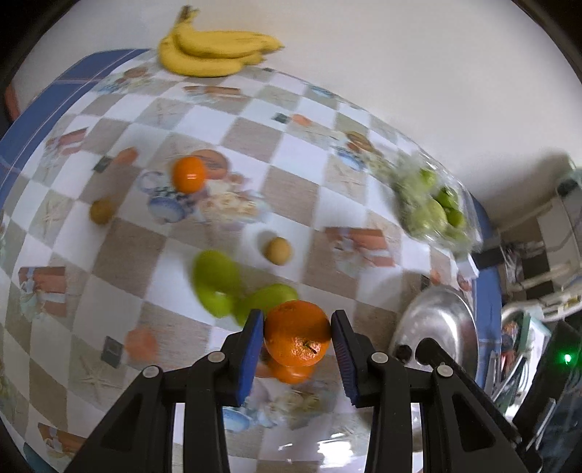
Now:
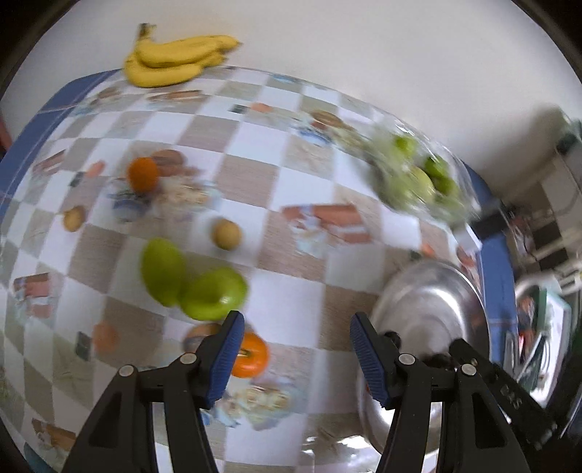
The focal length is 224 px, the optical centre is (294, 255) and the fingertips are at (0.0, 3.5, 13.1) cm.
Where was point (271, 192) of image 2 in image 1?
[314, 211]
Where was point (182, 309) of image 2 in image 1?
[236, 320]
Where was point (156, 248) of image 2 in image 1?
[213, 259]
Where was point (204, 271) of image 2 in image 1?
[255, 283]
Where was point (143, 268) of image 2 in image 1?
[193, 276]
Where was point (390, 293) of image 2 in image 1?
[406, 313]
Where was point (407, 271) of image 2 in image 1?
[420, 295]
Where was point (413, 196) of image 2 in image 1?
[431, 228]
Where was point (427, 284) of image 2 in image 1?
[433, 306]
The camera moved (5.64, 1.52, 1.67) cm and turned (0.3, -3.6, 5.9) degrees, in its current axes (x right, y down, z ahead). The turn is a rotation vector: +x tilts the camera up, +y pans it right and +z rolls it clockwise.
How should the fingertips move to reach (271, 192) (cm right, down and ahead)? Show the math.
Match in image 1: (314, 211)
Lens distortion: small
Without the rotation = (314, 211) rotated by (-0.3, 3.6, -5.9) degrees = (324, 209)
Shift in x = 324 − 271 = 53 px
Pixels from centre = 324 − 294 = 30 px
Depth = (focal length × move right − pixels from centre × move ahead) ÷ shift = (224 × 5.64 − 30 × 1.67) ÷ 53 = (1263.36 − 50.1) ÷ 53 = 1213.26 ÷ 53 = 22.9 cm
Right of the camera ≈ -2.5 cm
Down from the camera ≈ -6.7 cm
From the fingertips = (right, down, depth) − fingertips = (-2.5, -6.7, 22.9) − (0.0, 3.5, 13.1) = (-2.5, -10.2, 9.8) cm
If I closed now, would that point be between the fingertips? no
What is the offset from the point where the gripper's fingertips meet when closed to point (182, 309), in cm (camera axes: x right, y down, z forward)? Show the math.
Match in image 1: (236, 320)
Lens distortion: too large to triangulate
Depth by eye ≈ 14.8 cm
Right of the camera ≈ -8.3 cm
Down from the camera ≈ 4.0 cm
From the fingertips = (right, down, depth) − fingertips = (-8.3, 4.0, 14.8) − (0.0, 3.5, 13.1) = (-8.3, 0.5, 1.7) cm
If I closed now, would that point be between the fingertips? no
